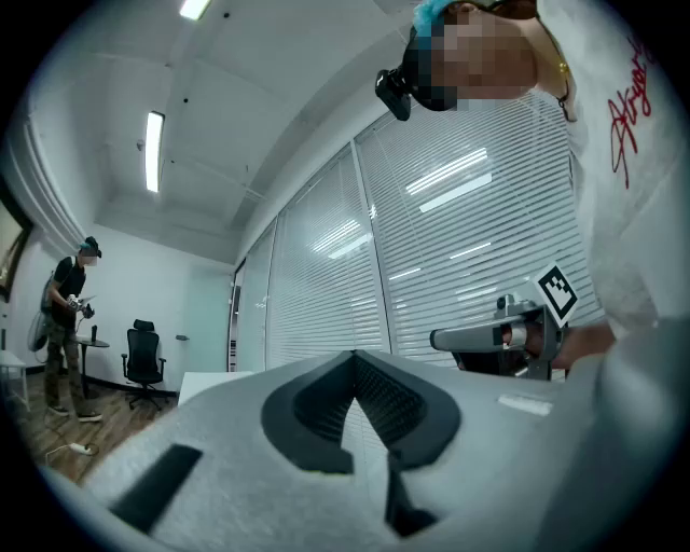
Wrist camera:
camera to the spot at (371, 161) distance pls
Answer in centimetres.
85.6 cm.

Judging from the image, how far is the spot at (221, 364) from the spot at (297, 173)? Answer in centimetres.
325.0 cm.

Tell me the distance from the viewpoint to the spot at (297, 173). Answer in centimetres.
165.9 cm.

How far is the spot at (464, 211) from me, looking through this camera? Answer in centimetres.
47.2 cm.

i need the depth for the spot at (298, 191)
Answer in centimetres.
145.1 cm.

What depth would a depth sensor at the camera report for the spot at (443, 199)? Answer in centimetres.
52.9 cm.

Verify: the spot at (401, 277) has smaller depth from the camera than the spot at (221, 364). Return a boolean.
True

